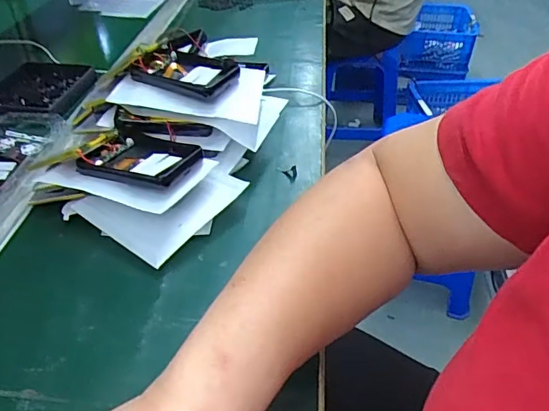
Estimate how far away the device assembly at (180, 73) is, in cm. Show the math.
Edge pixels: (137, 59), (230, 84)
Physical size: about 10.8 cm
Apparent size = sqrt((230 - 137)^2 + (84 - 59)^2) = 96 px
Focal length: about 490 px
Depth = focal length * physical size / apparent size = 490 * 10.8 / 96 = 55.1 cm
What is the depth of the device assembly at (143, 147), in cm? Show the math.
Edge pixels: (76, 164), (203, 157)
Physical size: about 12.7 cm
Apparent size = sqrt((203 - 76)^2 + (164 - 157)^2) = 127 px
Depth = focal length * physical size / apparent size = 490 * 12.7 / 127 = 49.0 cm
